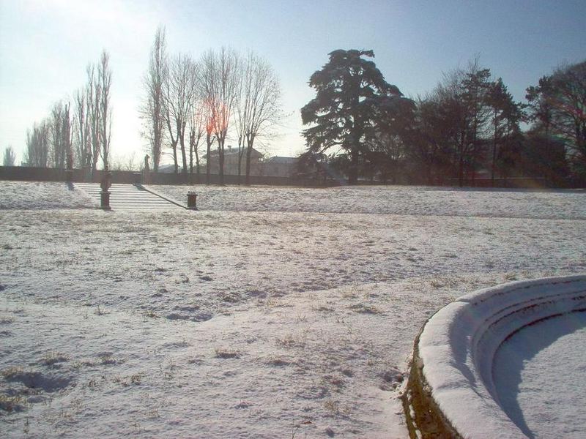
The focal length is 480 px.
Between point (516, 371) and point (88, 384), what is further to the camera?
point (516, 371)

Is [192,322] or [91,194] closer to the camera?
[192,322]

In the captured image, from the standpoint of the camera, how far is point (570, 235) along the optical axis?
10445mm

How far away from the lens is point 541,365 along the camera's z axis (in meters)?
3.58

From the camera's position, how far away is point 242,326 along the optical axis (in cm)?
389

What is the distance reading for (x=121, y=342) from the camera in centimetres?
335

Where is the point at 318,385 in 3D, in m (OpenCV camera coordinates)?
(0.15, 0.99, 2.85)

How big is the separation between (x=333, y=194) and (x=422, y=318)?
16.2 metres

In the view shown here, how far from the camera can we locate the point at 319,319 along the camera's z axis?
418cm

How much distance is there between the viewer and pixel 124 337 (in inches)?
136

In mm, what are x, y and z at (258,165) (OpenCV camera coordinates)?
(-4247, -6713, 59906)

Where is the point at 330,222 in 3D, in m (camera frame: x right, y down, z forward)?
(0.96, 0.08, 12.26)

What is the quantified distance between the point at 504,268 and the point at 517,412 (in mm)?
4662

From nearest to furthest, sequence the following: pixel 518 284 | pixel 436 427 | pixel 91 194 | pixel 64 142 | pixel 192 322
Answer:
pixel 436 427, pixel 192 322, pixel 518 284, pixel 91 194, pixel 64 142

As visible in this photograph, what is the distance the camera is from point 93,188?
2114 cm

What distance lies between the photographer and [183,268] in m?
5.93

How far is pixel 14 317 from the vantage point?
12.4 feet

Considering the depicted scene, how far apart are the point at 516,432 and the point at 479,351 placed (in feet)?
4.99

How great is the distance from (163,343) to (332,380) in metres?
1.24

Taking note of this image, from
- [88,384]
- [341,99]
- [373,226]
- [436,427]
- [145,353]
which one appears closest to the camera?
[436,427]

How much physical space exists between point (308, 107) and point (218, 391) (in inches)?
1338

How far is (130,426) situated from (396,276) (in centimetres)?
447

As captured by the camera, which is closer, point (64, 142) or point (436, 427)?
point (436, 427)
